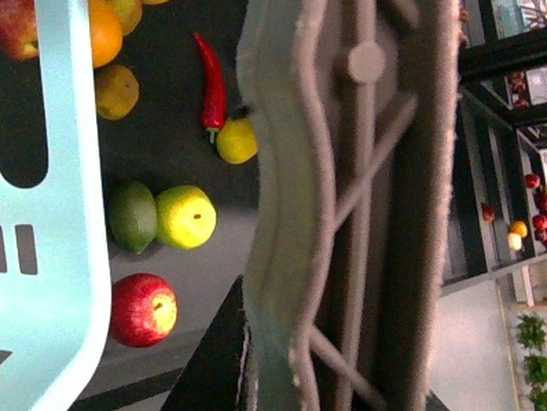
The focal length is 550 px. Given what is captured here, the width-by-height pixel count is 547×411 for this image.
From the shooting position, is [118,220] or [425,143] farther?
[118,220]

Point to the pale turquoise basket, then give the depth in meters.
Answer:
(66,189), 0.219 meters

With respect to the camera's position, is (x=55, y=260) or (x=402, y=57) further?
(x=55, y=260)

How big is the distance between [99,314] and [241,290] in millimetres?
161

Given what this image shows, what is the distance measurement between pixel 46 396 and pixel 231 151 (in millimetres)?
583

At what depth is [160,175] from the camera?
0.668 m

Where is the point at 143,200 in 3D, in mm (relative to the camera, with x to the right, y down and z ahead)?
(-141, -6, 588)

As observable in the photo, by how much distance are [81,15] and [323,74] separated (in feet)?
0.562

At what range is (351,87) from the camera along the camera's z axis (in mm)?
65

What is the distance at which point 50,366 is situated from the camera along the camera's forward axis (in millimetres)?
214

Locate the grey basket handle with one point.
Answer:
(342, 118)

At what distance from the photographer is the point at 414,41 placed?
66mm

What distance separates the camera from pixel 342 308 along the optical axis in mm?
68

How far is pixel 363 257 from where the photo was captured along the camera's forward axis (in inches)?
2.68

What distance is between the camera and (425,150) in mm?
66

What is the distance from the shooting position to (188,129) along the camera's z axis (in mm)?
732

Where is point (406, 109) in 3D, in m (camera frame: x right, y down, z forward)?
(0.016, -0.012, 0.066)

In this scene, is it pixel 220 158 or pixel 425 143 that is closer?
pixel 425 143
